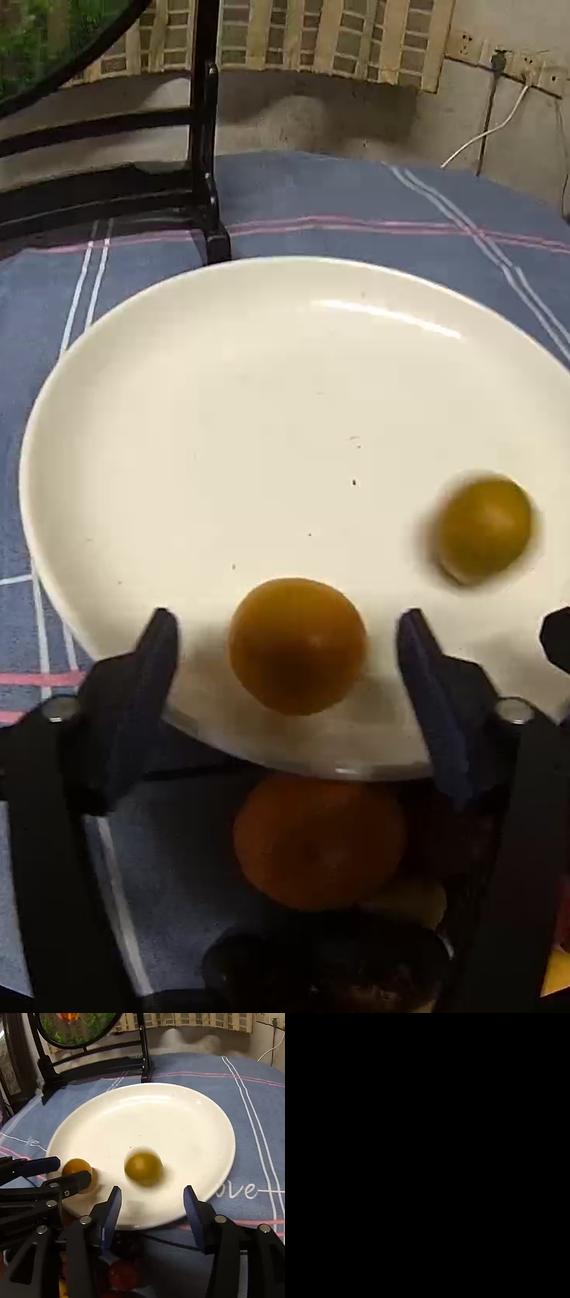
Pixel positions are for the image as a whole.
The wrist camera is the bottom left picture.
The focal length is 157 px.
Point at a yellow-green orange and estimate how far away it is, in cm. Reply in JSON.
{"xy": [143, 1173], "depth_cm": 14.6}
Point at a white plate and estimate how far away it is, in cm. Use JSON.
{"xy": [168, 1116], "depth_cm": 24.3}
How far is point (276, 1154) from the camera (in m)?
0.165
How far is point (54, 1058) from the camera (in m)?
0.995
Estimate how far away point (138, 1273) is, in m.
0.100
